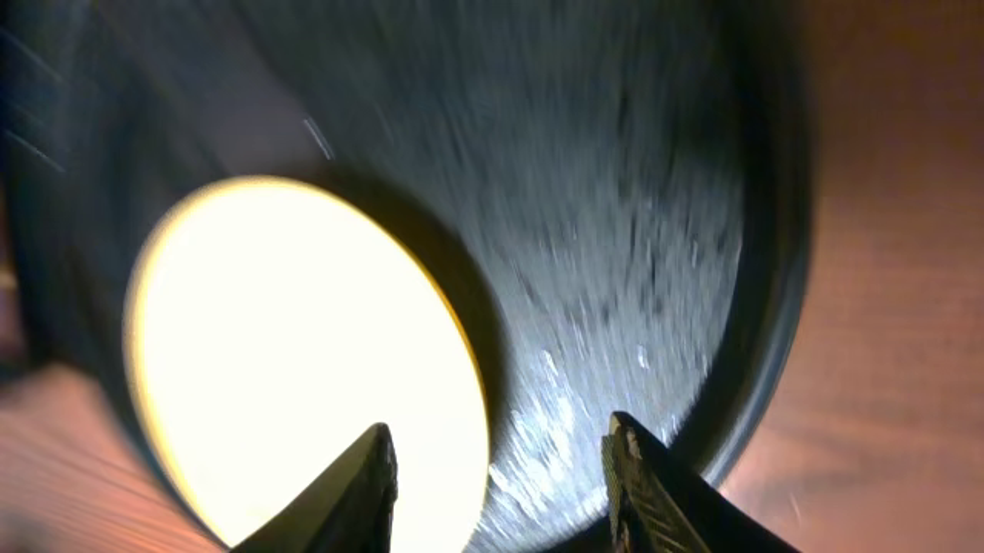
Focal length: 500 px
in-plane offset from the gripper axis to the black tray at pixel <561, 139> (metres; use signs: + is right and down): (0.025, -0.042)
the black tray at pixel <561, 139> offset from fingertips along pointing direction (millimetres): 103
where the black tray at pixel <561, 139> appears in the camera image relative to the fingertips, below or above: above
